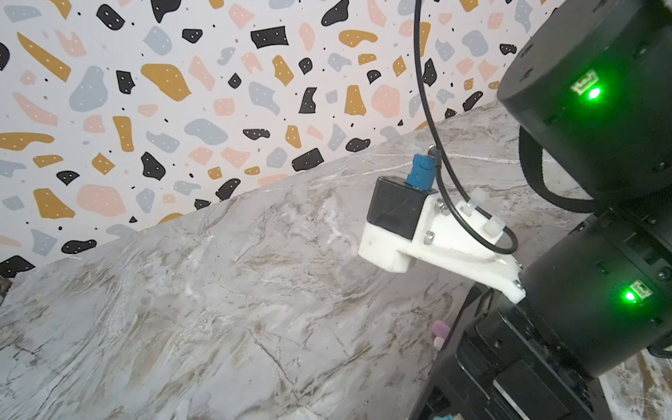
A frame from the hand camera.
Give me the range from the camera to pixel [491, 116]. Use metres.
0.660m.

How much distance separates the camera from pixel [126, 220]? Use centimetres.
60.8cm.

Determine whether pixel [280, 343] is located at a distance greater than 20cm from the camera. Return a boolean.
True

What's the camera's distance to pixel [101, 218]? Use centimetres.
59.3cm.

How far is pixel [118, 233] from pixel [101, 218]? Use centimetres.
3.3cm.

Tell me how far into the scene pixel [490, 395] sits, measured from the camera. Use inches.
5.0in.

